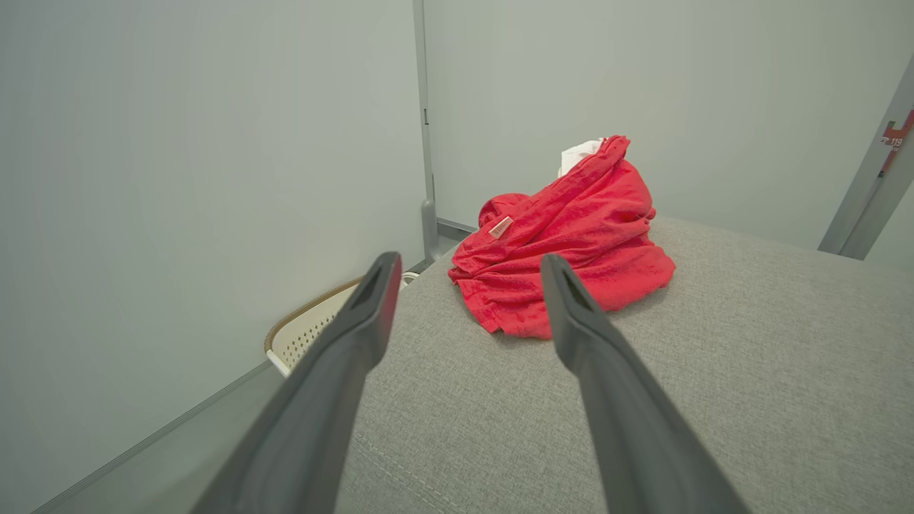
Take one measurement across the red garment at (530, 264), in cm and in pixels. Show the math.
Real size ~ 21.1 cm
Edges: (464, 298), (650, 205)
Size in the image = sqrt((650 - 464)**2 + (298 - 205)**2) = 208 px
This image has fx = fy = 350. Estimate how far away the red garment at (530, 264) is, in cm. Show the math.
Depth = focal length * real size / size in the image = 350 * 21.1 / 208 = 35.5 cm
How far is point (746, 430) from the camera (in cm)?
22.4
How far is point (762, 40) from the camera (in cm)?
57.3
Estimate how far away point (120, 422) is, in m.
0.47
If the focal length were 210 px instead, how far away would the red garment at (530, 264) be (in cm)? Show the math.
Depth = focal length * real size / size in the image = 210 * 21.1 / 208 = 21.3 cm
